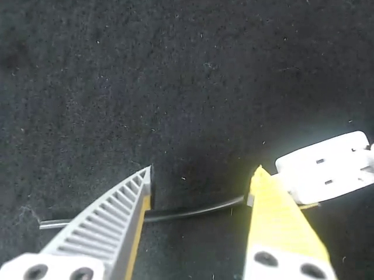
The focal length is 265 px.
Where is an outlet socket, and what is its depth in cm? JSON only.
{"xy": [325, 170], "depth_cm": 14.1}
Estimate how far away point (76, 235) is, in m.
0.089
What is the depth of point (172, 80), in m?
0.157
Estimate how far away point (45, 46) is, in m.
0.154
